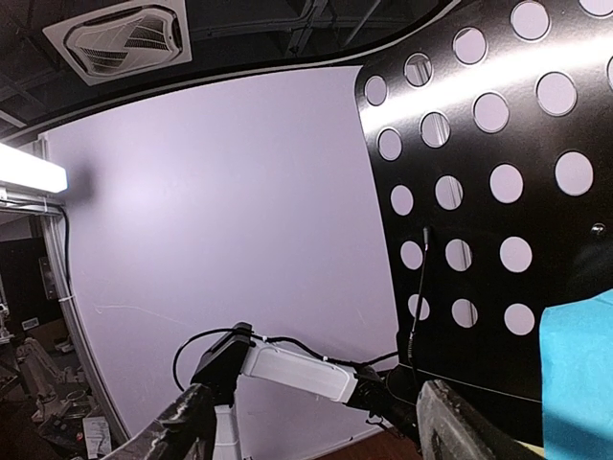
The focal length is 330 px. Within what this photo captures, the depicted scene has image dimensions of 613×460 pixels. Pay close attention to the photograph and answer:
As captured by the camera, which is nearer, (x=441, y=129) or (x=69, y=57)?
(x=441, y=129)

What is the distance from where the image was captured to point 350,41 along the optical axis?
278.2cm

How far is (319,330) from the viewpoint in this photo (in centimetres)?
74.4

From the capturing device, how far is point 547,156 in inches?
5.54

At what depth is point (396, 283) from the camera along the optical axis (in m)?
0.262

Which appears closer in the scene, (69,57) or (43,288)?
(43,288)

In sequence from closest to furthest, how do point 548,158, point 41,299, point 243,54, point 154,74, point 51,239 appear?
1. point 548,158
2. point 51,239
3. point 41,299
4. point 154,74
5. point 243,54

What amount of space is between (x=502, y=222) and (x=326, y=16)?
3.106m

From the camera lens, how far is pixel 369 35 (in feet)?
9.190

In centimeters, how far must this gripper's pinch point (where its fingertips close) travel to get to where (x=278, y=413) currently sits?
75.2

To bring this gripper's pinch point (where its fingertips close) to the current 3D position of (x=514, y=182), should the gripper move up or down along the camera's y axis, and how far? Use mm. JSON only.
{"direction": "up", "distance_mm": 81}

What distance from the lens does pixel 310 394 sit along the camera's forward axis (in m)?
0.740

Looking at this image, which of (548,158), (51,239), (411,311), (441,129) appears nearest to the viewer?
(548,158)

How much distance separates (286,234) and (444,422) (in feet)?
2.149

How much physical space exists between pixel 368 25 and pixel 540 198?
3285mm

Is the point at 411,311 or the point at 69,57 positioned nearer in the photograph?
the point at 411,311

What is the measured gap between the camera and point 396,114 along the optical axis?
0.728 ft

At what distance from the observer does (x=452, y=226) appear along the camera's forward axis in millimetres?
206

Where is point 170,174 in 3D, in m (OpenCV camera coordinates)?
(-0.302, -0.113, 0.647)

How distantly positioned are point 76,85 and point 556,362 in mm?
3066

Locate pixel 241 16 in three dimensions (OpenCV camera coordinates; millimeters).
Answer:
(-570, -1731, 2247)

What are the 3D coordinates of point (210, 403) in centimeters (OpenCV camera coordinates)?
(-3.2, 5.6, 8.9)

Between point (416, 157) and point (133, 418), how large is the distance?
82.7 centimetres

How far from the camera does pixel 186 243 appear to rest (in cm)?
66.0

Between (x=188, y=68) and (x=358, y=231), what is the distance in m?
2.346

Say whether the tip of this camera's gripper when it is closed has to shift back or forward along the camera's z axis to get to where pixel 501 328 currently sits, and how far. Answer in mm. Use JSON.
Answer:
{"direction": "forward", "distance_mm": 93}

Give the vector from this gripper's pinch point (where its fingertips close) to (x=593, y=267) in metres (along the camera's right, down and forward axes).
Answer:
(0.150, -0.033, 0.036)
